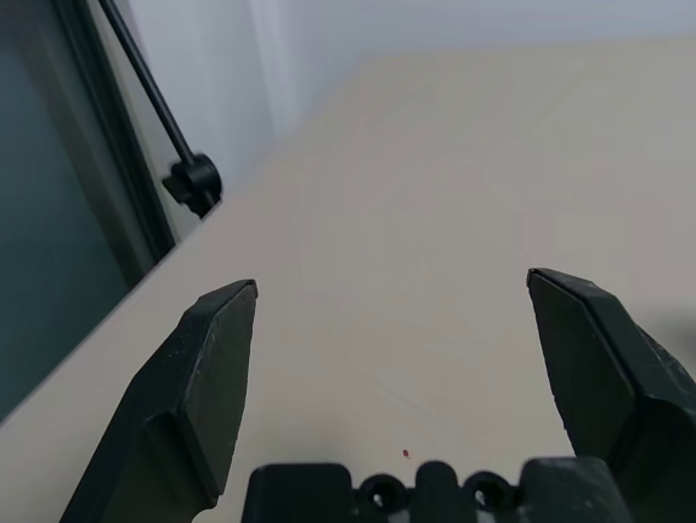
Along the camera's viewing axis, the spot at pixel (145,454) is 0.072 m out.
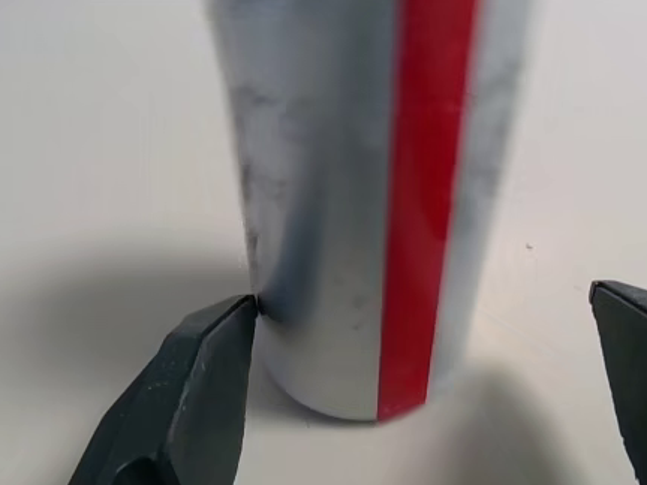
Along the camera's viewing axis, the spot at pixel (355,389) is 0.133 m out.
